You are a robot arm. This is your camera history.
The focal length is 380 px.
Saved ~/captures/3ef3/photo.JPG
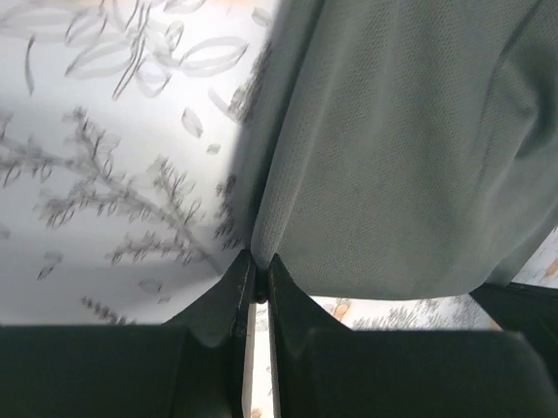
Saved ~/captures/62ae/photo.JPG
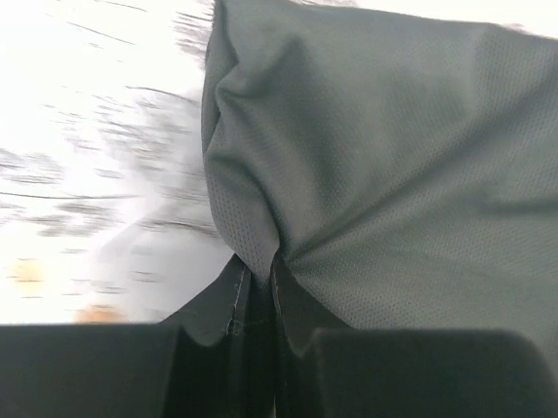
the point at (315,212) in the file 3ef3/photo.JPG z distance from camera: 15.7 cm
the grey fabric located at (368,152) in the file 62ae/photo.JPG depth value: 15.0 cm
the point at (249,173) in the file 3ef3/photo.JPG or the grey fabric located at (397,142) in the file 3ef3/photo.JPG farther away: the grey fabric located at (397,142) in the file 3ef3/photo.JPG
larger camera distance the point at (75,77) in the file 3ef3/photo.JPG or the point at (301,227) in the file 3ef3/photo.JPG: the point at (301,227) in the file 3ef3/photo.JPG
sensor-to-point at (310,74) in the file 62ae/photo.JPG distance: 14.0 cm
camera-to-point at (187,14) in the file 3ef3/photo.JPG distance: 10.2 cm
